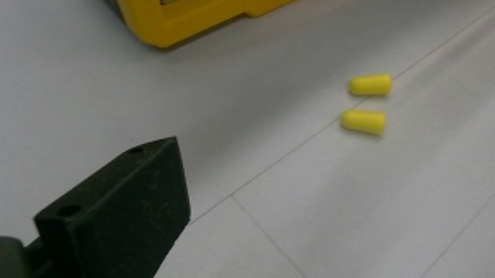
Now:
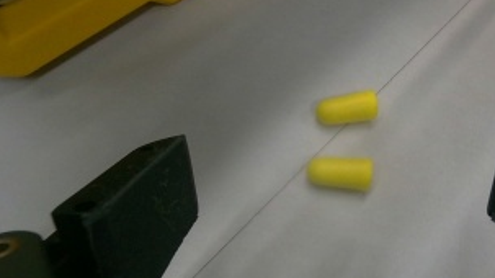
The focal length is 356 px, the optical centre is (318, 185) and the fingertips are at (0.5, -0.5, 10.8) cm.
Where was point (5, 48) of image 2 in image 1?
[162, 27]
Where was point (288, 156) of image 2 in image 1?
[327, 110]
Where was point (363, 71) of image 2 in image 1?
[383, 66]
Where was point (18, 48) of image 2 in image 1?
[167, 28]
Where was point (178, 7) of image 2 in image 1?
[260, 19]
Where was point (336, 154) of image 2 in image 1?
[361, 109]
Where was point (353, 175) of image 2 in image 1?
[372, 121]
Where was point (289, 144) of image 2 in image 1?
[328, 104]
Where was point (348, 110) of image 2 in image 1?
[371, 84]
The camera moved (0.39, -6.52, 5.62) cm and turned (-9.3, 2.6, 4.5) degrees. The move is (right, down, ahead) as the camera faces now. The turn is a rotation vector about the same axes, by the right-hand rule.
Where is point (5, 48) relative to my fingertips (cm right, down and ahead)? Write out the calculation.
In image 1: (162, 27)
Lens distortion: small
Without the rotation = (162, 27) rotated by (9.3, -2.6, -4.5) degrees = (111, -38)
Shift in x = 111 - 5 = 106 px
Pixels from centre = 111 - 318 = -207 px
Depth = (focal length * move right - pixels from centre * move ahead) / shift = (356 * 0.39 - (-207) * 5.62) / 106 = (138.84 - (-1163.34)) / 106 = 1302.18 / 106 = 12.3 cm
Right of the camera = (x - centre x) * depth / focal length = (5 - 318) * 12.3 / 356 = -10.8 cm
Down from the camera = (y - centre y) * depth / focal length = (48 - 185) * 12.3 / 356 = -4.7 cm
From the fingertips = (right, down, depth) - fingertips = (-10.8, -4.7, 12.3) - (0.5, -0.5, 10.8) = (-11.3, -4.2, 1.5) cm
Would the fingertips close on that exact spot? no
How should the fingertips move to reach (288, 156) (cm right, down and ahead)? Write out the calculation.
In image 1: (327, 110)
Lens distortion: small
Without the rotation = (327, 110) rotated by (9.3, -2.6, -4.5) degrees = (302, 47)
Shift in y = 47 - 156 = -109 px
Pixels from centre = 47 - 185 = -138 px
Depth = (focal length * move down - pixels from centre * move ahead) / shift = (356 * (-6.52) - (-138) * 5.62) / (-109) = (-2321.12 - (-775.56)) / (-109) = -1545.56 / (-109) = 14.2 cm
Right of the camera = (x - centre x) * depth / focal length = (288 - 318) * 14.2 / 356 = -1.2 cm
Down from the camera = (y - centre y) * depth / focal length = (156 - 185) * 14.2 / 356 = -1.2 cm
From the fingertips = (right, down, depth) - fingertips = (-1.2, -1.2, 14.2) - (0.5, -0.5, 10.8) = (-1.7, -0.7, 3.4) cm
Would the fingertips close on that exact spot? no
